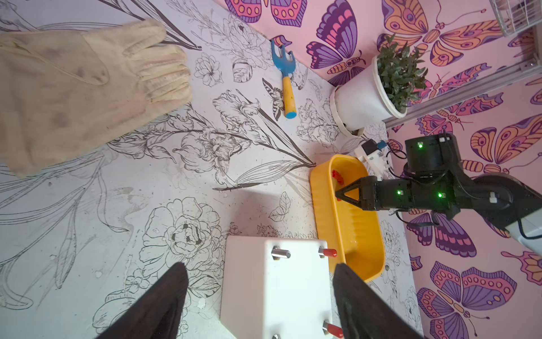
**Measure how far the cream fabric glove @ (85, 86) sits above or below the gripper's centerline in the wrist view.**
0.065 metres up

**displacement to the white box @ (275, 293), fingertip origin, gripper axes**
0.015 metres to the right / 0.118 metres down / 0.062 metres forward

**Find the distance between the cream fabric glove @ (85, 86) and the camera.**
0.235 metres

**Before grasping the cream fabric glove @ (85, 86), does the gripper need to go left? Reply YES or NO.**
YES

